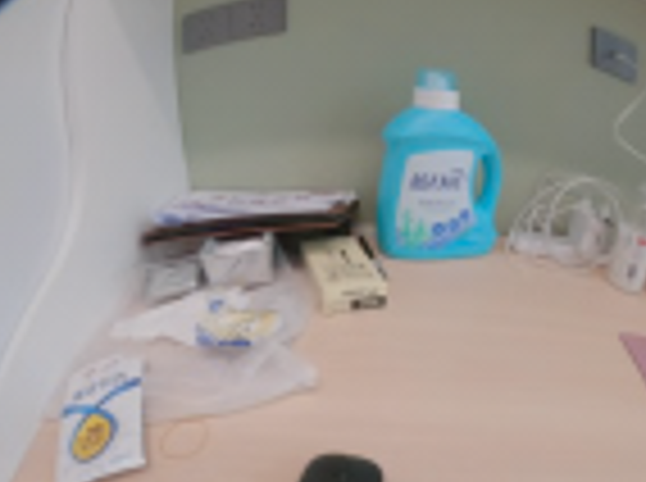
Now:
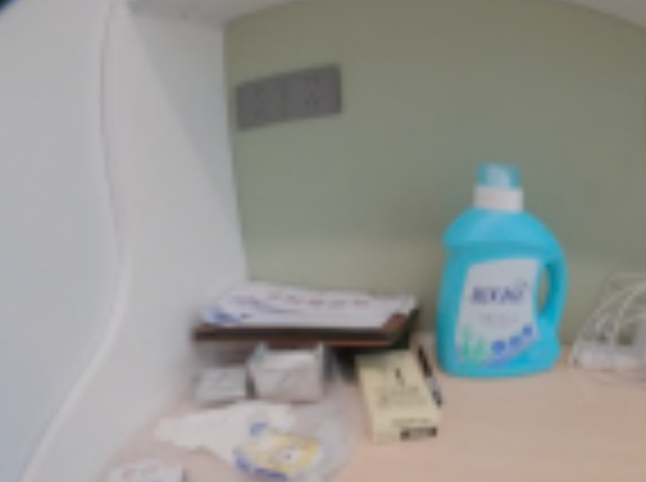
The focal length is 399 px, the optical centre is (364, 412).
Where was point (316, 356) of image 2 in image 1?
[264, 243]
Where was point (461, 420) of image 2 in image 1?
[407, 296]
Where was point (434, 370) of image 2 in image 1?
[376, 253]
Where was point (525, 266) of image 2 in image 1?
[462, 156]
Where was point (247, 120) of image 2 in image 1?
[193, 44]
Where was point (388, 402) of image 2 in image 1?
[338, 277]
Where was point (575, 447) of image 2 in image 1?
[517, 315]
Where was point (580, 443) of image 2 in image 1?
[521, 312]
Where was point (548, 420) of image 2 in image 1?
[489, 293]
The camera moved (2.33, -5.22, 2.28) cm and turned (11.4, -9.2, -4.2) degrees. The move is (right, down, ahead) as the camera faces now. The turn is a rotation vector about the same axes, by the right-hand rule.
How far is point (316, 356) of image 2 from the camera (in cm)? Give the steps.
In image 1: (264, 243)
Lens distortion: too large to triangulate
Depth ≈ 46.0 cm
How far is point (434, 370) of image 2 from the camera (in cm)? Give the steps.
In image 1: (376, 253)
Lens distortion: too large to triangulate
Depth ≈ 53.7 cm
